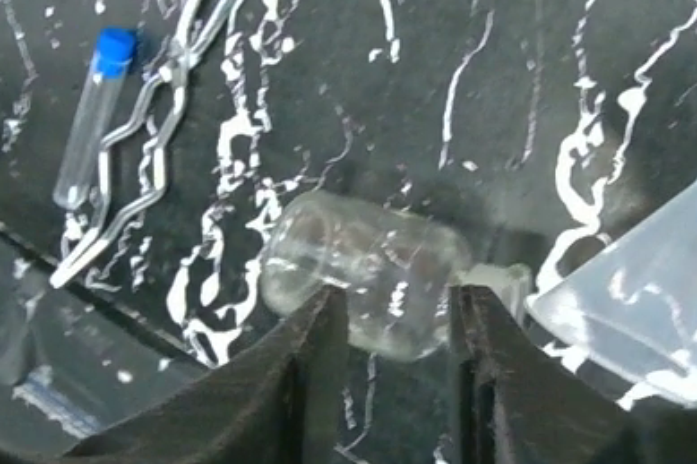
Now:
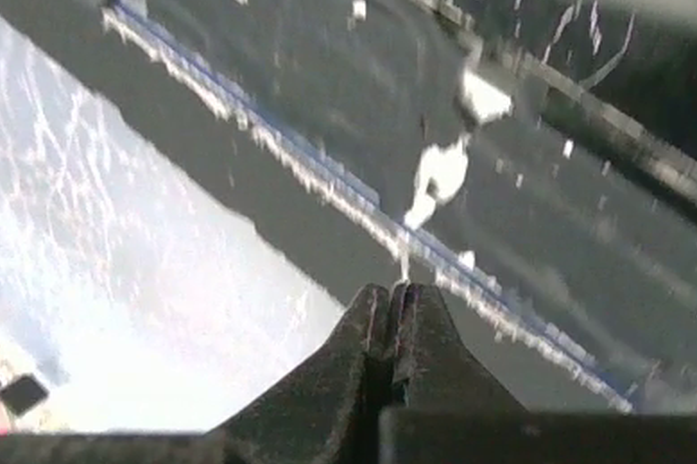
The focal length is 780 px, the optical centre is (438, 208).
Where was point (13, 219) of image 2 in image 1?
out of view
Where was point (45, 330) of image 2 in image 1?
out of view
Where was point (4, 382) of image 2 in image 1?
out of view
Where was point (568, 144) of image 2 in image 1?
out of view
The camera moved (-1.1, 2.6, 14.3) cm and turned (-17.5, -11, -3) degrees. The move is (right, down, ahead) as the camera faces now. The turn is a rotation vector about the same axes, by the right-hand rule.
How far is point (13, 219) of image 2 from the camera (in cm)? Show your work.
Same point in image 1: out of view, so can't triangulate
Estimated depth ~ 47.1 cm
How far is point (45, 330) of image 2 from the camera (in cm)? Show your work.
Same point in image 1: out of view, so can't triangulate
Estimated depth ~ 53.9 cm
